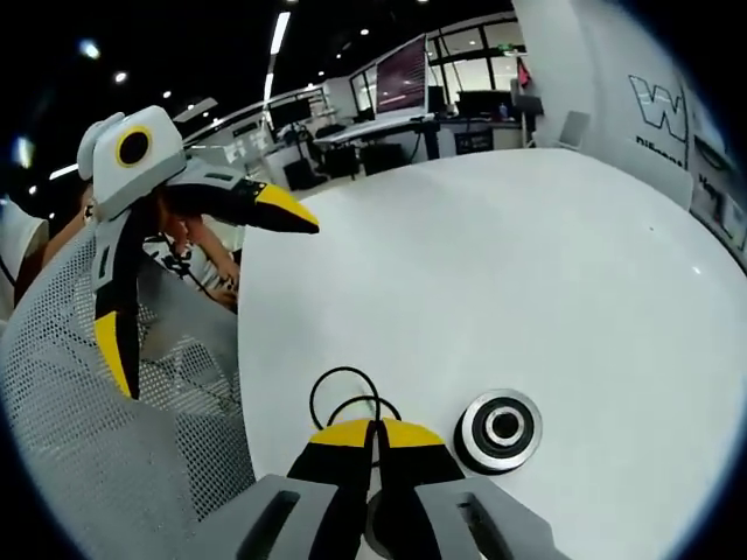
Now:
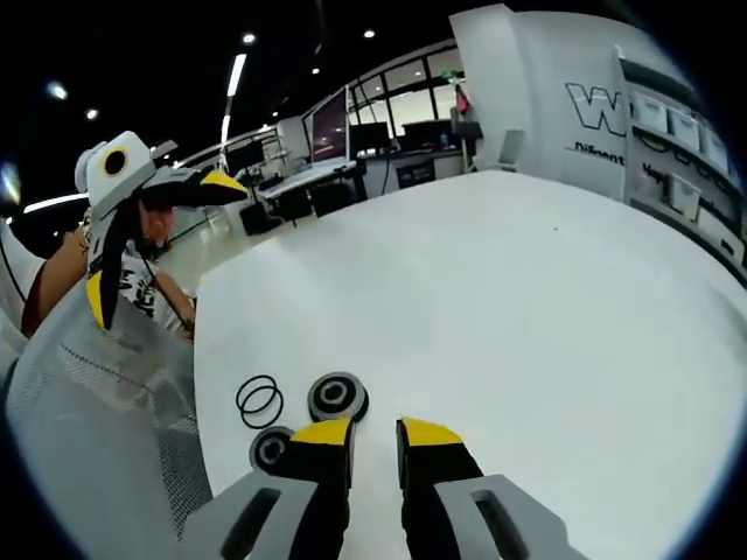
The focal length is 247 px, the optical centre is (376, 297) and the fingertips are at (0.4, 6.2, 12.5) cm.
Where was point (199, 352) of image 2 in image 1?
[243, 322]
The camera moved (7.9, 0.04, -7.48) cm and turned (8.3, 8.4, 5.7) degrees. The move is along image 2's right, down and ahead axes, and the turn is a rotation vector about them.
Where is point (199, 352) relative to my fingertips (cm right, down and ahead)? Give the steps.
In image 1: (243, 322)
Lens distortion: too large to triangulate
Estimated depth: about 24.7 cm
Right of the camera: about -22.3 cm
Down from the camera: about 7.0 cm
From the fingertips = (right, down, depth) - fingertips = (-22.3, 7.0, 24.7) - (0.4, 6.2, 12.5) = (-22.7, 0.8, 12.2) cm
Between the fingers? no
